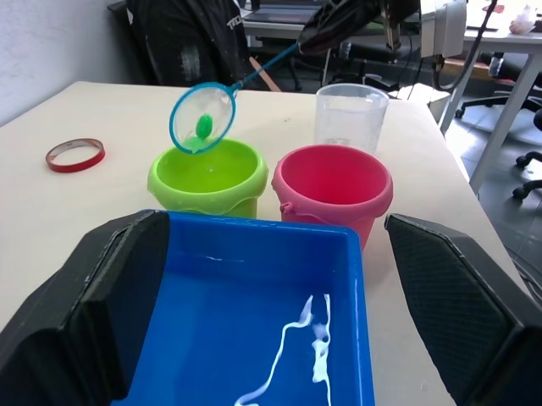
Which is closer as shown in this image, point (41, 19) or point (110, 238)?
point (110, 238)

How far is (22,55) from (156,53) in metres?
0.322

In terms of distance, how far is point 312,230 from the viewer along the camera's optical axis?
0.272 meters

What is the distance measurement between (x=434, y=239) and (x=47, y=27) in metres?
0.982

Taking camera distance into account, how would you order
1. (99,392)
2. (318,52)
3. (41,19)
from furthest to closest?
(41,19) > (318,52) > (99,392)

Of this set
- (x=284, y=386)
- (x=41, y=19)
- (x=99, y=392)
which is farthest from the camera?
(x=41, y=19)

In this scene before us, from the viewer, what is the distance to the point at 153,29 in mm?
892

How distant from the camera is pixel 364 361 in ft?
0.613

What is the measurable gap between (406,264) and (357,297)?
143mm

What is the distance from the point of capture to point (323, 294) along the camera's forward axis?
0.966ft

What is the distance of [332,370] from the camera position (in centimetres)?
24.0

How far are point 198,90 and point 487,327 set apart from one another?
301 mm

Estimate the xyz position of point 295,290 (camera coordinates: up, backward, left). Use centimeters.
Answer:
(-7.8, -30.0, -2.4)

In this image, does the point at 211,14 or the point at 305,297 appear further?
the point at 211,14

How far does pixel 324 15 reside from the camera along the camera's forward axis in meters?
0.315

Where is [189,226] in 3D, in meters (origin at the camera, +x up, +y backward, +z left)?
(-0.020, -0.297, 0.071)

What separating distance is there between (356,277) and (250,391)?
11.1cm

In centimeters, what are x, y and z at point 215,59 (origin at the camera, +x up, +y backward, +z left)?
(41.7, -95.4, 15.2)

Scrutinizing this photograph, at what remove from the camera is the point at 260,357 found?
0.254 metres

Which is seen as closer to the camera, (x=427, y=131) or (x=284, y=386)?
(x=284, y=386)

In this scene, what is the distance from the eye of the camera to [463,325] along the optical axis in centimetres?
6.5

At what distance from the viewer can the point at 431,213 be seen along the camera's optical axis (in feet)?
1.365

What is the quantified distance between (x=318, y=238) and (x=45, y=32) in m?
0.858
